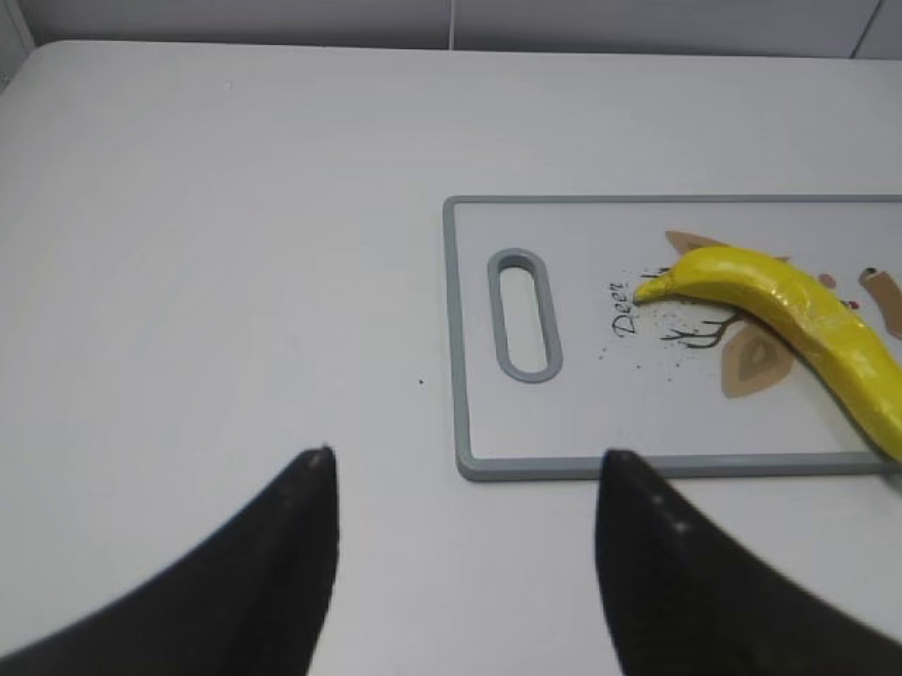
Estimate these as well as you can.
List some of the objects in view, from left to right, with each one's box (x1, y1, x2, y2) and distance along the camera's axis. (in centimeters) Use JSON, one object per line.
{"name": "white cutting board", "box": [445, 197, 902, 480], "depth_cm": 41.0}
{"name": "yellow banana", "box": [634, 246, 902, 461], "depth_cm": 39.2}

